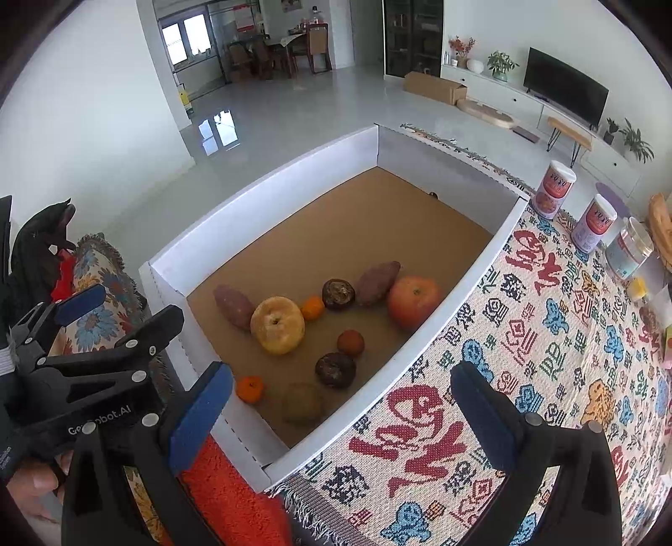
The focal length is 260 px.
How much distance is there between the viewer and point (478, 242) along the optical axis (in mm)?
373

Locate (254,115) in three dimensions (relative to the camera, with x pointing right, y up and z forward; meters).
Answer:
(-0.843, 1.721, 2.050)

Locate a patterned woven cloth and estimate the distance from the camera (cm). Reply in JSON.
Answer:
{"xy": [524, 336], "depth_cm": 29.2}

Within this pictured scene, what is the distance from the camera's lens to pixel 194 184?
1.482 m

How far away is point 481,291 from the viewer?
33.4 centimetres

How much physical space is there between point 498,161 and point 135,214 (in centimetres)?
265.8

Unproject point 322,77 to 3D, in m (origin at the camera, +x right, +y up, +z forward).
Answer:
(-0.236, 2.973, 2.725)

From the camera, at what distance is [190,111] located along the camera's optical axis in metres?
2.425

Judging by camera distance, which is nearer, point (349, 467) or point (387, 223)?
point (349, 467)

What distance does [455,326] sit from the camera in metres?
0.312

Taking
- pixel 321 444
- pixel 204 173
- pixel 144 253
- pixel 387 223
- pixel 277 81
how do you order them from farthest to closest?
pixel 277 81
pixel 204 173
pixel 144 253
pixel 387 223
pixel 321 444

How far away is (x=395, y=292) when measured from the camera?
0.950 ft

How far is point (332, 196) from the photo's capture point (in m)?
0.448

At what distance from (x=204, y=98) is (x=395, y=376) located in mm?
4840

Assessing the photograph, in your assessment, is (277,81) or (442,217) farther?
(277,81)

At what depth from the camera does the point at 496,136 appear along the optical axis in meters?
1.614

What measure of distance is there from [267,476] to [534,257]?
48.6 centimetres

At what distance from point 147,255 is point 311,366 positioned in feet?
4.657
